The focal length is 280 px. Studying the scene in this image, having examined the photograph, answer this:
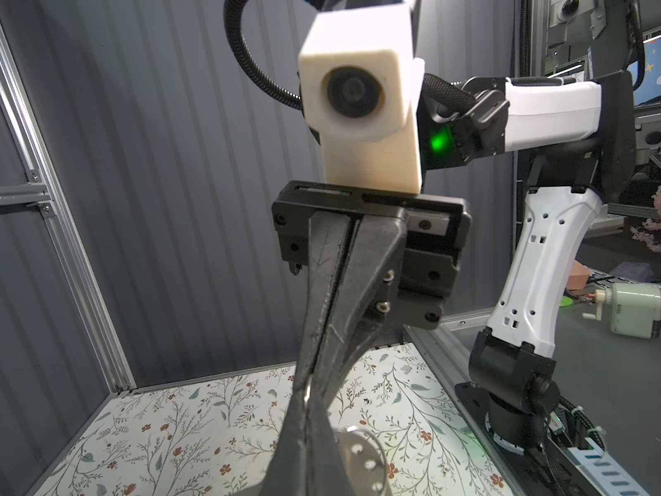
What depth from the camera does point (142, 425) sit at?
0.512m

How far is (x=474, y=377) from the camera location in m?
0.398

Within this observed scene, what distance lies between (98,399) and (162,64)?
710mm

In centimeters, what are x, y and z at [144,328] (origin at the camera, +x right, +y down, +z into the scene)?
(-46.0, 18.6, 64.5)

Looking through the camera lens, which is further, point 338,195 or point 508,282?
point 508,282

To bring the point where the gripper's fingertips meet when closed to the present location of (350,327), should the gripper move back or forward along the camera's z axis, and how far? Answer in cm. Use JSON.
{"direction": "forward", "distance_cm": 1.8}

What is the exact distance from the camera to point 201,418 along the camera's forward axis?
0.515 m

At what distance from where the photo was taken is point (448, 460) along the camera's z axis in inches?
15.86

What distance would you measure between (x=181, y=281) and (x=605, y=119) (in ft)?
2.426

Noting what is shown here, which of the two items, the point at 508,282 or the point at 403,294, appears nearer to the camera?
the point at 403,294

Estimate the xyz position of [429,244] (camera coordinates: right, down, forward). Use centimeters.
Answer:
(5.2, -0.2, 15.4)

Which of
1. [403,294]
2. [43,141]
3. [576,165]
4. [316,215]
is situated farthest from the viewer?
[43,141]

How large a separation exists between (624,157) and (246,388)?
2.201ft

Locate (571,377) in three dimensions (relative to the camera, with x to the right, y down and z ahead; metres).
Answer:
(0.404, 0.205, 0.512)

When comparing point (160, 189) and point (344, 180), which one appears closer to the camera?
point (344, 180)

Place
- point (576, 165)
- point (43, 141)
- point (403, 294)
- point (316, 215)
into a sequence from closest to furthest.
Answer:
point (316, 215) → point (403, 294) → point (576, 165) → point (43, 141)

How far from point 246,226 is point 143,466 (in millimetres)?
440

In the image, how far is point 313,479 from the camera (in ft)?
0.202

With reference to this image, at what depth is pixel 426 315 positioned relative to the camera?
0.534ft

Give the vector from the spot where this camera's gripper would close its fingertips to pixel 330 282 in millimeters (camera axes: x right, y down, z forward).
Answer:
(10, -37, 27)

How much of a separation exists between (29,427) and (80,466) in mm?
116

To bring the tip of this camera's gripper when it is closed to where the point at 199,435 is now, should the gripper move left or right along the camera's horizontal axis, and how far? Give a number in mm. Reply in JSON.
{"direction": "left", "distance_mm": 226}

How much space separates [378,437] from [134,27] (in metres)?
0.807

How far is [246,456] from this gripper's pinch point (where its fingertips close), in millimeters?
448

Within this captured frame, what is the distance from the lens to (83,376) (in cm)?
57.1

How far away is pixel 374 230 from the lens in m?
0.129

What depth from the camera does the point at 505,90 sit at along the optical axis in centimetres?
24.4
